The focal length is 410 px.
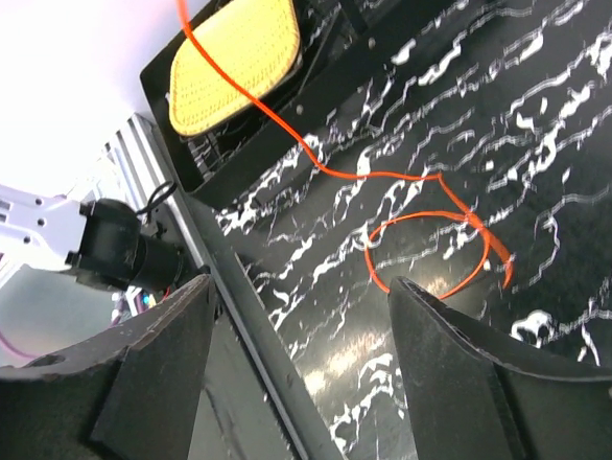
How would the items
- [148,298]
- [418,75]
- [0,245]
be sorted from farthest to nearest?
[148,298]
[418,75]
[0,245]

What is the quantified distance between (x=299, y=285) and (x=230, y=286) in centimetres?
9.8

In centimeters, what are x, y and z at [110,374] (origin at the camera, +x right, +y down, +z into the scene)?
(-3.4, 2.5, 7.0)

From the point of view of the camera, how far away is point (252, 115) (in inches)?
20.72

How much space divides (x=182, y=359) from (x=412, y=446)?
0.281 meters

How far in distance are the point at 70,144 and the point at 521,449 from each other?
747 mm

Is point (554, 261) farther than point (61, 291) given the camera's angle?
No

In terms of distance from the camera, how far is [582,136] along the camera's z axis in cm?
33.2

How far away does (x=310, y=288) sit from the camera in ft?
1.357

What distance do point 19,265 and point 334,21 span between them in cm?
67.8

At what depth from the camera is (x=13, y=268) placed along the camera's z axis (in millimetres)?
718

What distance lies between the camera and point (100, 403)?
6.6cm

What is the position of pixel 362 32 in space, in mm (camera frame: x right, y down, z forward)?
(55, -189, 392)

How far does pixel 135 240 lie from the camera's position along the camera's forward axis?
0.423m

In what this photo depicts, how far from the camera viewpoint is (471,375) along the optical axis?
7.7 centimetres

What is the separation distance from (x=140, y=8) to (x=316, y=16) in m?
0.247

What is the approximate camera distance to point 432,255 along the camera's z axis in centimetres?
36.3

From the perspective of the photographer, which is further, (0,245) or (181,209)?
(181,209)

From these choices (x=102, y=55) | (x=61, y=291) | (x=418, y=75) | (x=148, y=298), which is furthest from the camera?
(x=61, y=291)

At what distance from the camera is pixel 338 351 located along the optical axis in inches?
14.89

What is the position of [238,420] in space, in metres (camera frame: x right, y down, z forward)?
(-0.067, 0.190, 0.404)

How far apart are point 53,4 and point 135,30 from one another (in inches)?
3.94

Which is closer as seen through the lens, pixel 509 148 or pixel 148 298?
pixel 509 148
